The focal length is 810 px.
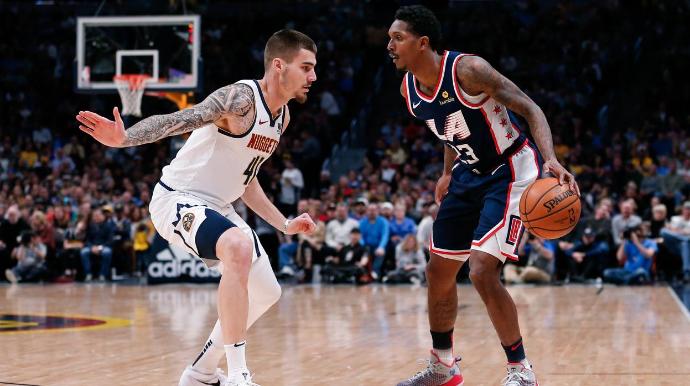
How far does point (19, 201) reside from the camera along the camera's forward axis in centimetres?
1647

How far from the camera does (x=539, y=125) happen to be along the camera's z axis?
14.6 feet

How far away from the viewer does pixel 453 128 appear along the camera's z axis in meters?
4.78

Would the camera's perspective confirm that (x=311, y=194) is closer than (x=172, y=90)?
No

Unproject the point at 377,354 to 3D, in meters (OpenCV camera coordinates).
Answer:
(0.25, 1.24, 6.25)

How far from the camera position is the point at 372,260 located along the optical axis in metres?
14.4

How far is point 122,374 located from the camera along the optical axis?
208 inches

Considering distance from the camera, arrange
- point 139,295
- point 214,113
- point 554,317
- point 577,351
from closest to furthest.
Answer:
point 214,113
point 577,351
point 554,317
point 139,295

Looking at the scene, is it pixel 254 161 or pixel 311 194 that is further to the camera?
pixel 311 194

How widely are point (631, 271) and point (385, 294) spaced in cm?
423

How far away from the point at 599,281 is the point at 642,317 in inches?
181

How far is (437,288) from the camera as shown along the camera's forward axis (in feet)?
16.0

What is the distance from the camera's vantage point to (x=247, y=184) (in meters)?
4.81

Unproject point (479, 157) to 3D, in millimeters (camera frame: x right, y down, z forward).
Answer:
(795, -208, 4793)

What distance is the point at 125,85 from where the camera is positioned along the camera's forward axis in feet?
43.3

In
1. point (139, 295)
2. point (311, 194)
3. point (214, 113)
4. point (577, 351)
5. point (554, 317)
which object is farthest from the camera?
point (311, 194)

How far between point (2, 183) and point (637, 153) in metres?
13.6

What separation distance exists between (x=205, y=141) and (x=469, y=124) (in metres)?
1.53

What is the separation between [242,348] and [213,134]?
1207 millimetres

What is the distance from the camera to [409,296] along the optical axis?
1156 cm

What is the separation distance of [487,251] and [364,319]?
439 cm

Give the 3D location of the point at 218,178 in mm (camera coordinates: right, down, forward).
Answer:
(-727, -84, 4652)
